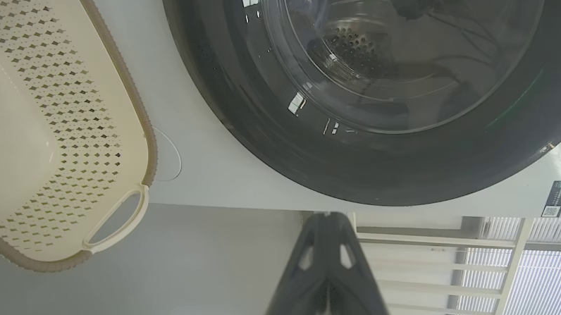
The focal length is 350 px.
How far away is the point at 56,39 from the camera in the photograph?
0.41 meters

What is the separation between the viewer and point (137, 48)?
0.45 m

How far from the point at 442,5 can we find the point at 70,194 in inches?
19.92

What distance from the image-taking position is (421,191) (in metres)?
0.40

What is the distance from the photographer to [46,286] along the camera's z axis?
47.5cm

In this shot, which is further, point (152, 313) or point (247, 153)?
point (152, 313)

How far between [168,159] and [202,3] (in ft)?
0.85

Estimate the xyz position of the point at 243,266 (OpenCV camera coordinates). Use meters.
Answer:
(-0.104, 0.318, 1.017)

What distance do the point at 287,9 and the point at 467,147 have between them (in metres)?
0.26

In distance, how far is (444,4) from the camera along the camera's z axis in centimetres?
34.0

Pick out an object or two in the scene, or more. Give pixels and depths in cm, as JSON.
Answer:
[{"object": "cream basket", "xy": [5, 105], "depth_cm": 43.8}]

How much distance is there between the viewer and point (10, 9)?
0.37m

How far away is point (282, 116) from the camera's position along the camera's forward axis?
40.6 cm

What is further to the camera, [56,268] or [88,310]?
[88,310]

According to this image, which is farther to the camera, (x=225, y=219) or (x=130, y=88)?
(x=225, y=219)

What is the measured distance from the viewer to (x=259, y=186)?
1.703ft

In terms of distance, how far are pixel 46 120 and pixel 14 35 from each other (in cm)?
11.2

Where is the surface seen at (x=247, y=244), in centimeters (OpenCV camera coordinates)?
(-9.4, 26.2, 104.5)
